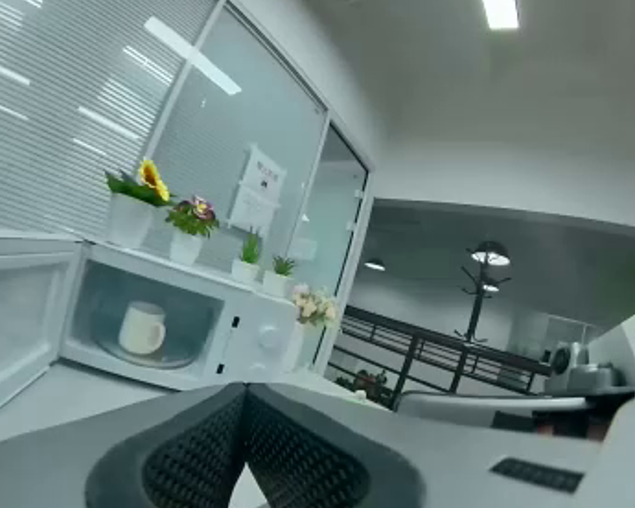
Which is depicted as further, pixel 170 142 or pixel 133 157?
pixel 170 142

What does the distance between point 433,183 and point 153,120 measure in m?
2.347

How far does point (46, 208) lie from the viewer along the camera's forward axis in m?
0.671

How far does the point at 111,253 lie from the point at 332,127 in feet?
6.833

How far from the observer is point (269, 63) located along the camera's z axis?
1464 mm

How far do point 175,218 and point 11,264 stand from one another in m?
0.366

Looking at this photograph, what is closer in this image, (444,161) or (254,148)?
(254,148)

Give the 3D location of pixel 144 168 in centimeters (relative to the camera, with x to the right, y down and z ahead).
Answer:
(-32.4, -16.8, 44.7)

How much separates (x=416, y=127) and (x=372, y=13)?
1.161 metres

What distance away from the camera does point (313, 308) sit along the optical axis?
2.942ft

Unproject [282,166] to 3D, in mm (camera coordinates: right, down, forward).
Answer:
(-203, -544, 1670)

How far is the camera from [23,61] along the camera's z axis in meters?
0.482

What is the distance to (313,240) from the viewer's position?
2.200m

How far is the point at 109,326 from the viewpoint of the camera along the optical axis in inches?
20.06

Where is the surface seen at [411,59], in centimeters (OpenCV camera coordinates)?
(97.4, -180.7, 236.5)

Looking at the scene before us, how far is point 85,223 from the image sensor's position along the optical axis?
800mm

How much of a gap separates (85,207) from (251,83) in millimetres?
1102

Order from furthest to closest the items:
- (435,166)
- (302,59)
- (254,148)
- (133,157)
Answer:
(435,166)
(302,59)
(254,148)
(133,157)

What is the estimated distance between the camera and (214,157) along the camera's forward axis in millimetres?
1251

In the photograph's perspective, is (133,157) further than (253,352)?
Yes

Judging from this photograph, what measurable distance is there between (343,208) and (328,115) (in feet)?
2.728

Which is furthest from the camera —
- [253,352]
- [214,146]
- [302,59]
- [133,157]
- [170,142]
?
[302,59]

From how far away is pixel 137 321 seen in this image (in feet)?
1.510
